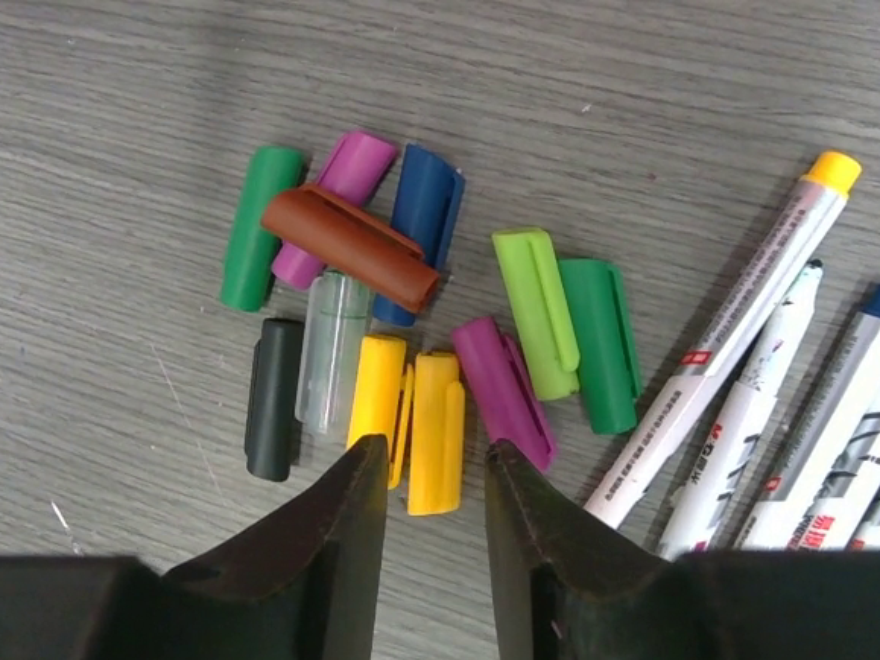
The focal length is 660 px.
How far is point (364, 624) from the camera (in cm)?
11.0
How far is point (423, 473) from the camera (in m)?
0.163
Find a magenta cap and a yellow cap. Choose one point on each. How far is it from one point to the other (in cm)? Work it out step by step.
Magenta cap: pixel (512, 417), depth ≈ 15.7 cm
Yellow cap: pixel (436, 388), depth ≈ 16.0 cm
Gap across the image ≈ 1.9 cm
Depth gap = 16.0 − 15.7 = 0.3 cm
Total distance = √(gap across the image² + depth gap²) = √(1.9² + 0.3²) = 1.9 cm
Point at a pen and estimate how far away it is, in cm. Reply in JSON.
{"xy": [816, 201], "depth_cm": 13.7}
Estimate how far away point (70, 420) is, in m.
0.192
